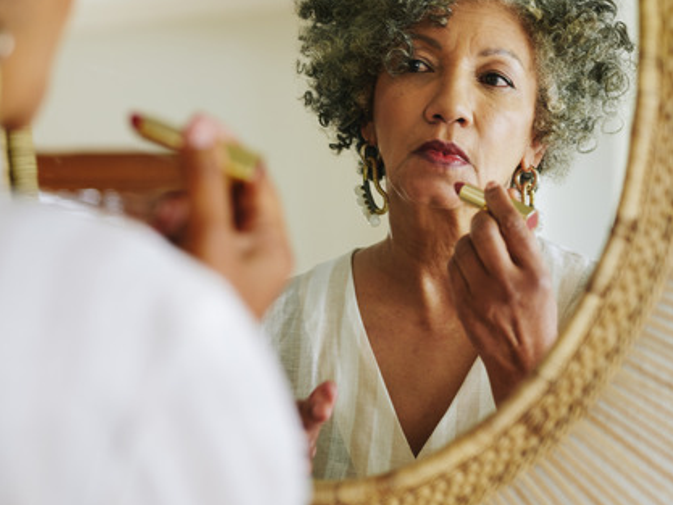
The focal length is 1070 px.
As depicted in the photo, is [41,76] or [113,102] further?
[113,102]

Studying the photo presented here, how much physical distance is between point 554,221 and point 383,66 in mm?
126

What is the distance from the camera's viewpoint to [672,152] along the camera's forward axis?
22.3 inches

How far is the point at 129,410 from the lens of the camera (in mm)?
321

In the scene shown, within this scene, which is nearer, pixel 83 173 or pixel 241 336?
pixel 241 336

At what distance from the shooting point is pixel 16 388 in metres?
0.32

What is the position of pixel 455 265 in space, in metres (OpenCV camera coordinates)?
(0.06, 0.01, 0.59)

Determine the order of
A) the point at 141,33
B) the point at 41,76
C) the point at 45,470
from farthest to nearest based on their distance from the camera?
the point at 141,33 → the point at 41,76 → the point at 45,470

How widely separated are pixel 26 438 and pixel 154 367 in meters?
0.04

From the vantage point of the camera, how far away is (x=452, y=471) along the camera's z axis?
0.58 metres

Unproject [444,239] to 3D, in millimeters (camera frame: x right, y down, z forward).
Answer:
(58, -7, 583)

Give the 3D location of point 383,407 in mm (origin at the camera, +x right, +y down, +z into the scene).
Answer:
(26, 86, 600)

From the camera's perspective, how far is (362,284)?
602 mm

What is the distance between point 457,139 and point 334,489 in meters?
0.20

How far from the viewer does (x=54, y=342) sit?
32 centimetres

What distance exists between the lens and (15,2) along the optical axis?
39 cm

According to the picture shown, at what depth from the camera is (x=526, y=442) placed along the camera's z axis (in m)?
0.58

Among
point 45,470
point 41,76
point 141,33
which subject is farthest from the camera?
point 141,33

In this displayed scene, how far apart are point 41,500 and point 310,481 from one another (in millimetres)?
291

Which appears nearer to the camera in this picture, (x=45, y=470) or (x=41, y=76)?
(x=45, y=470)

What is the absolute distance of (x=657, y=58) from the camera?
56cm

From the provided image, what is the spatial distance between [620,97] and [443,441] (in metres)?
0.21

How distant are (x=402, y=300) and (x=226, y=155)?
0.17 meters
